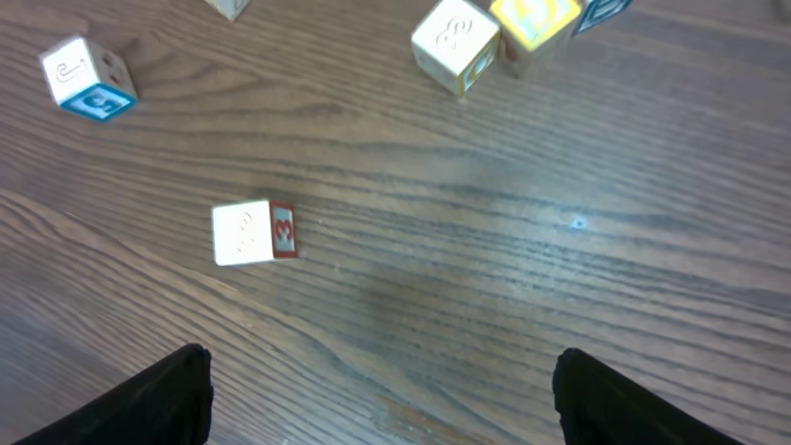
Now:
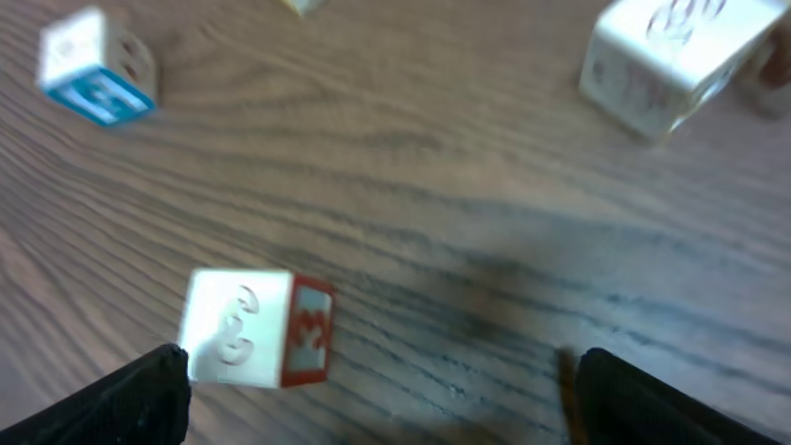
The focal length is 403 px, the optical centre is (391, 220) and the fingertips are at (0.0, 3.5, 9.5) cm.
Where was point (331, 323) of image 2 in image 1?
[294, 225]
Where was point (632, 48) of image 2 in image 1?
[430, 53]
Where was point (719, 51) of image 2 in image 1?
[472, 52]
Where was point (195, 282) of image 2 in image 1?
[214, 213]
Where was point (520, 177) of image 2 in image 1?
[390, 125]
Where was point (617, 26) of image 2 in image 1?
[421, 42]
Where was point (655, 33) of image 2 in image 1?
[440, 44]
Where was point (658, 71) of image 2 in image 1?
[443, 65]
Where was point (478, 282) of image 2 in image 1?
[373, 189]
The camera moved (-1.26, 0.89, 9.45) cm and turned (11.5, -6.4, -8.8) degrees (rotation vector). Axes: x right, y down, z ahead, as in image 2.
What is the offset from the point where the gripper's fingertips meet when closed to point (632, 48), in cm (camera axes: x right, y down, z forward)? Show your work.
Same point in image 1: (430, 53)
Lens distortion: small
Corrected for the turn = (430, 53) rotated by (-11.5, 6.4, 8.8) degrees = (491, 150)
Parallax in x = 491 - 632 = -141 px
Pixels from centre = 491 - 391 = 100 px
Depth = (focal length · move right - pixels from centre · move ahead) / parallax = (403 · (-1.26) - 100 · 9.45) / (-141) = (-507.78 - 945) / (-141) = -1452.78 / (-141) = 10.3 cm
Right of the camera = (x - centre x) · depth / focal length = (632 - 391) · 10.3 / 403 = 6.2 cm
Down from the camera = (y - centre y) · depth / focal length = (48 - 220) · 10.3 / 403 = -4.4 cm
Offset = (right, down, depth) - fingertips = (6.2, -4.4, 10.3) - (0.0, 3.5, 9.5) = (6.2, -7.9, 0.8) cm
Between the fingers? no
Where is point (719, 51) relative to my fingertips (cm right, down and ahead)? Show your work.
Same point in image 1: (472, 52)
Lens distortion: small
Corrected for the turn = (472, 52) rotated by (-11.5, 6.4, 8.8) degrees = (532, 154)
Parallax in x = 532 - 719 = -187 px
Pixels from centre = 532 - 391 = 141 px
Depth = (focal length · move right - pixels from centre · move ahead) / parallax = (403 · (-1.26) - 141 · 9.45) / (-187) = (-507.78 - 1332.45) / (-187) = -1840.23 / (-187) = 9.8 cm
Right of the camera = (x - centre x) · depth / focal length = (719 - 391) · 9.8 / 403 = 8.0 cm
Down from the camera = (y - centre y) · depth / focal length = (51 - 220) · 9.8 / 403 = -4.1 cm
Offset = (right, down, depth) - fingertips = (8.0, -4.1, 9.8) - (0.0, 3.5, 9.5) = (8.0, -7.6, 0.3) cm
Between the fingers? no
